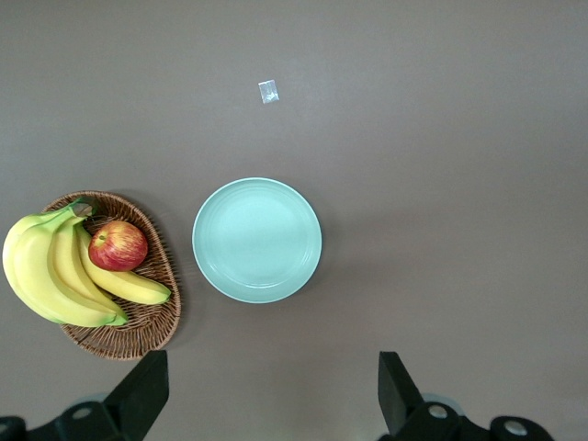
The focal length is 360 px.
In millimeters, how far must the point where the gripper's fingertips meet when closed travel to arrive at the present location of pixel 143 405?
59

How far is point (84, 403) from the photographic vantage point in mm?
108

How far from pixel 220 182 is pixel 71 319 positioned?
0.926 ft

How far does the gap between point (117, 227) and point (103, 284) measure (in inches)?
3.86

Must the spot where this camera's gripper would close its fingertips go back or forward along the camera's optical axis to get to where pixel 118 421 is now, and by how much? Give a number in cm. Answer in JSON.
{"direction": "back", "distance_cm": 5.5}

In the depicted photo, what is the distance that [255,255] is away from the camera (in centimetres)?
57.1

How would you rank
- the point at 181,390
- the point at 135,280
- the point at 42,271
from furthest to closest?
the point at 181,390, the point at 135,280, the point at 42,271

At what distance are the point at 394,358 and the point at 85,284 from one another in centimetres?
50.8

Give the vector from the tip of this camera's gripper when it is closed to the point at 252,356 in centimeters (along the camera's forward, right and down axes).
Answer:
(44.5, -6.6, 16.5)

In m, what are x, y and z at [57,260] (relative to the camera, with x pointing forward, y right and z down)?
(0.490, -0.332, 0.050)

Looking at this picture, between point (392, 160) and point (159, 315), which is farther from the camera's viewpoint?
point (159, 315)

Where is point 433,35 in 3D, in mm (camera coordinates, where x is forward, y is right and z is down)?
(508, 196, -272)

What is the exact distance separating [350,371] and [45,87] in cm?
66.0

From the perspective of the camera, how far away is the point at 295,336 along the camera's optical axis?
0.60 m

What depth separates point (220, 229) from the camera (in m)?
0.56

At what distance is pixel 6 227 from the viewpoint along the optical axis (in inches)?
22.33

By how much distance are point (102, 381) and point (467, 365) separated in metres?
0.64

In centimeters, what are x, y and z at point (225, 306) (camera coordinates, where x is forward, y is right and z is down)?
(59.1, -11.8, 13.6)

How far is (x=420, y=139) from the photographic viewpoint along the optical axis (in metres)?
0.54

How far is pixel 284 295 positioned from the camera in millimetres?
562

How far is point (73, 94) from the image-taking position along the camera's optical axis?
0.53m

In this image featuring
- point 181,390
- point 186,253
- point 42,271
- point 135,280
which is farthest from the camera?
point 181,390

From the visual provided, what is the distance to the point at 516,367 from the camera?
60.8 centimetres

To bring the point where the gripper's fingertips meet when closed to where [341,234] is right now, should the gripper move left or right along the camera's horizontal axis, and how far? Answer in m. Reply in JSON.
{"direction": "right", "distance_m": 0.081}

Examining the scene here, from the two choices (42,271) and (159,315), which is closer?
(42,271)

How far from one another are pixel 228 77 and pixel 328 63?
0.15 meters
